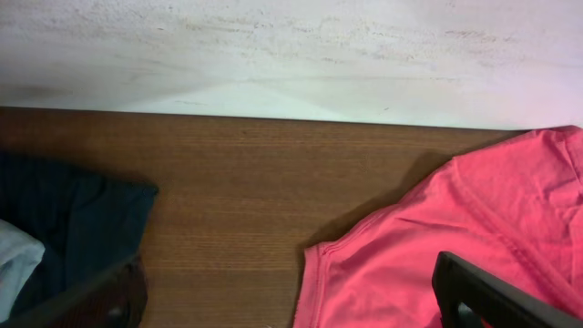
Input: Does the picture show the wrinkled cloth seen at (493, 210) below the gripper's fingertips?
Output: No.
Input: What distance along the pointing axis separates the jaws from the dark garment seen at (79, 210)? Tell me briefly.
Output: Roughly 10.9 centimetres.
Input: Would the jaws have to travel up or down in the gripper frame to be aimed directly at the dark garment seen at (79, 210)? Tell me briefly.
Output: The gripper should go down.
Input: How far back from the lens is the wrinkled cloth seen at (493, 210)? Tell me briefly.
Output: The wrinkled cloth seen at (493, 210) sits about 31.5 centimetres away.
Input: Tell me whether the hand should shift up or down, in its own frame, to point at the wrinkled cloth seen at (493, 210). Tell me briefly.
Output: You'd move down.
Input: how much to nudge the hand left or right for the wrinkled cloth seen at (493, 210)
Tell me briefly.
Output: Approximately 21.6 centimetres right.
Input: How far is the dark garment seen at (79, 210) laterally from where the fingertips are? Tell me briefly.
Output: Something like 15.7 centimetres left.
